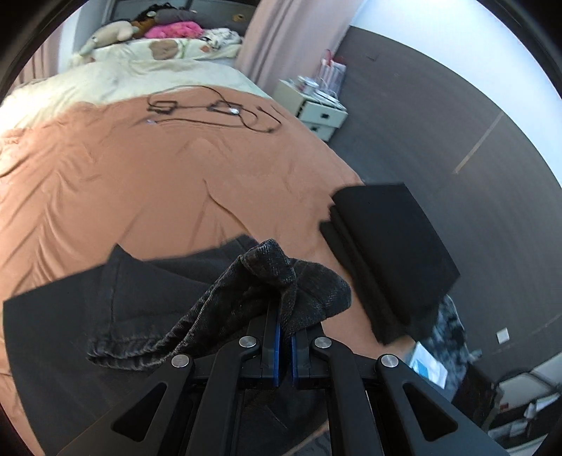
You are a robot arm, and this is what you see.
whats closer to the camera the surface at x=141, y=282 or the surface at x=346, y=83
the surface at x=141, y=282

Checking: how far is the surface at x=390, y=246 from the surface at x=141, y=282, in centimetres? A rough figure will do.
42 cm

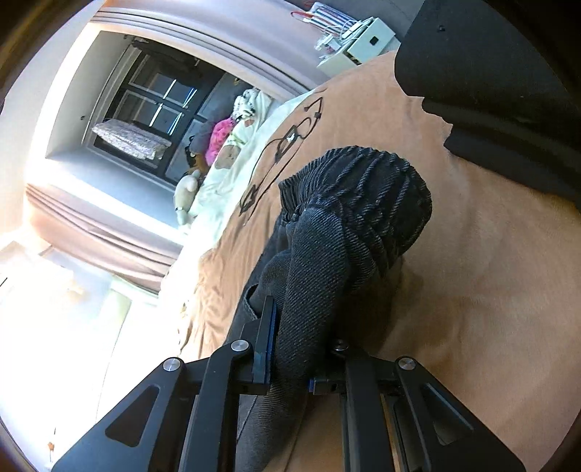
whats closer to the camera the surface at x=138, y=118 or the surface at x=98, y=279
the surface at x=98, y=279

Checking: how far is the surface at x=98, y=279 from the surface at x=136, y=361, in centimetres? A rough figure will do.
90 cm

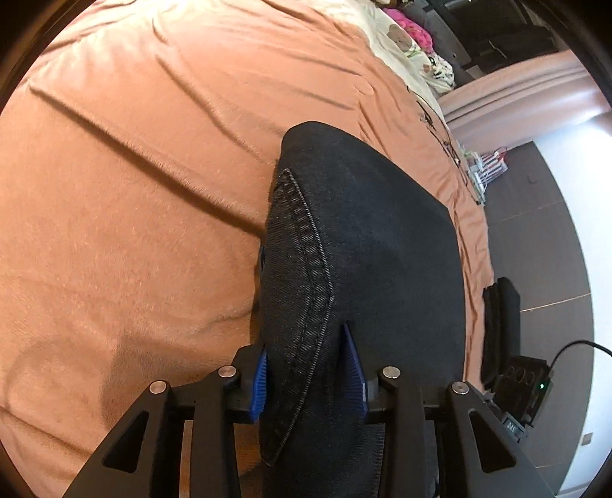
whats closer to the camera the surface at x=466, y=200 or the surface at x=314, y=321
the surface at x=314, y=321

Checking: how far is the surface at x=466, y=200 from the surface at x=126, y=168, in centimetres? A rough figure will do.
82 cm

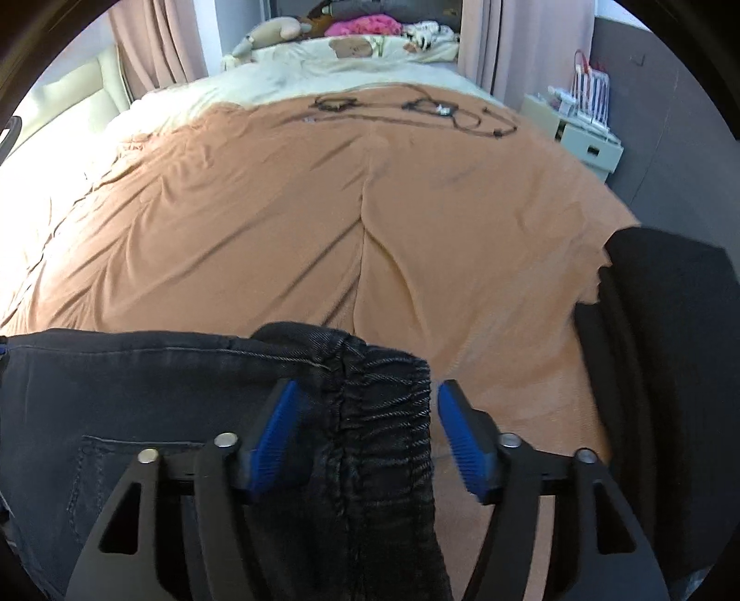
Checking: how far is the surface at x=518, y=109 from the surface at x=576, y=118, in centimetres? A rough figure will do.
33 cm

